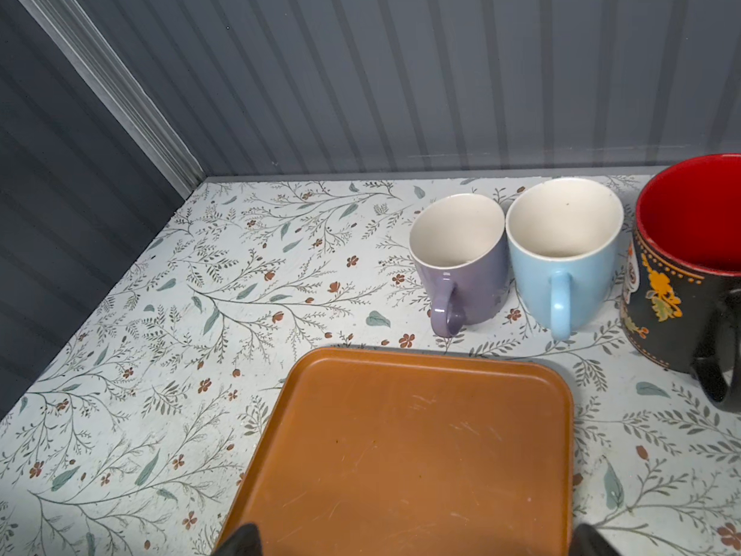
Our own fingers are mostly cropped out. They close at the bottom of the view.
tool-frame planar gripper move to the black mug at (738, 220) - 10 in to the right; 0 in up
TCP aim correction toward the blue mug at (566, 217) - 5 in to the right; 0 in up
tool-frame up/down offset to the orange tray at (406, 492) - 7 in down
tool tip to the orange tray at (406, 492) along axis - 6 in
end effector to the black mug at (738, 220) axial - 9 in
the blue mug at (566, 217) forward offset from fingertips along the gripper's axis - 11 in
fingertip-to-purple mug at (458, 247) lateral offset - 2 in to the right
